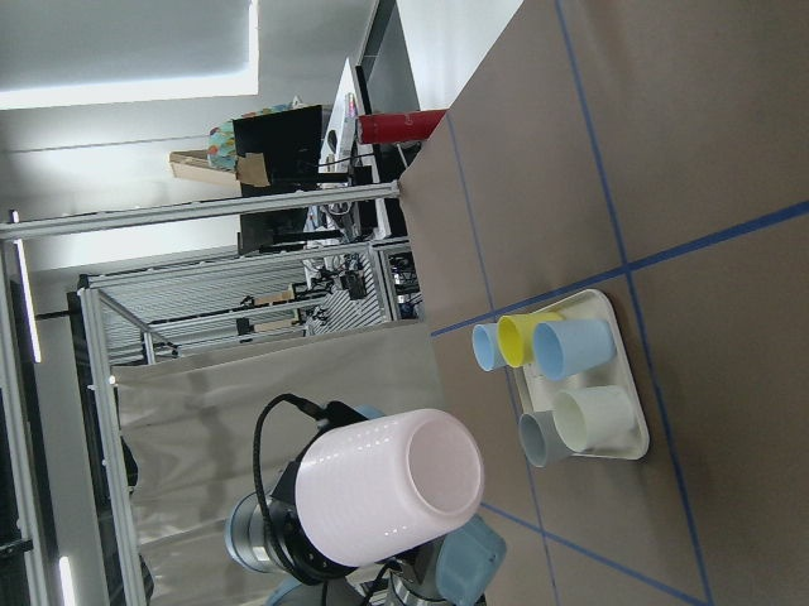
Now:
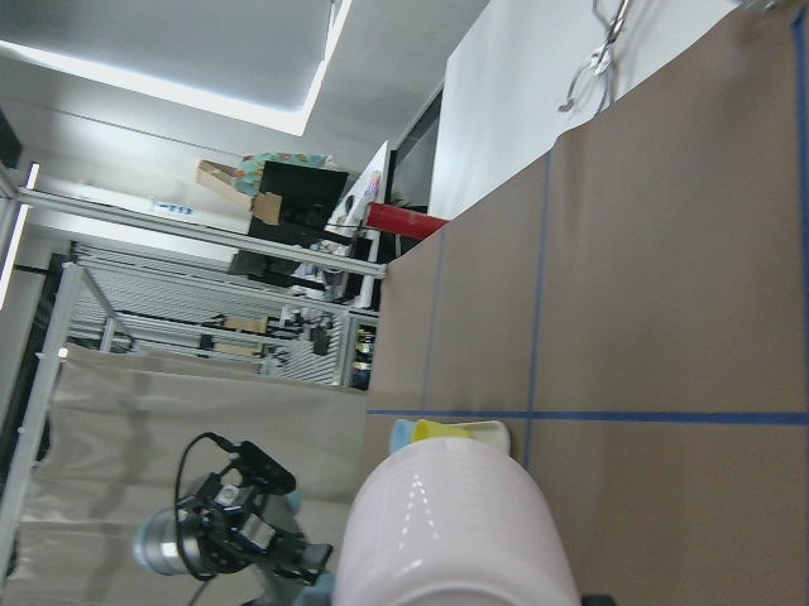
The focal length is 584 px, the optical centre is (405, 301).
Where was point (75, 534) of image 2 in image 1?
[193, 542]
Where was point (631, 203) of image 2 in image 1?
out of view
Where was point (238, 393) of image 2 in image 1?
[295, 359]
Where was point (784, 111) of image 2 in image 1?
out of view
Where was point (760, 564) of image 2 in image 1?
out of view
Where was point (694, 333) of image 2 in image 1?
out of view
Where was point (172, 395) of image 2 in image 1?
[233, 383]
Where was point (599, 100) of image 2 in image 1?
out of view
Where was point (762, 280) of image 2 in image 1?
out of view
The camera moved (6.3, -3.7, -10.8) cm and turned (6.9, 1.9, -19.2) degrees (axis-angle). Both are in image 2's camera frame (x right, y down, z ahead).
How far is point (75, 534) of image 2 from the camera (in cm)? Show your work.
Match in image 1: (193, 542)
Lens distortion: small
Without the rotation = (193, 542) rotated by (-6.9, -1.9, 19.2) degrees = (75, 537)
Shift in y = 537 − 534 = 3 px, too small to triangulate
Depth ≈ 163.6 cm
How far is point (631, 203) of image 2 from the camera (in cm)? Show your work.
Match in image 1: out of view, so can't triangulate
Depth ≈ 65.8 cm
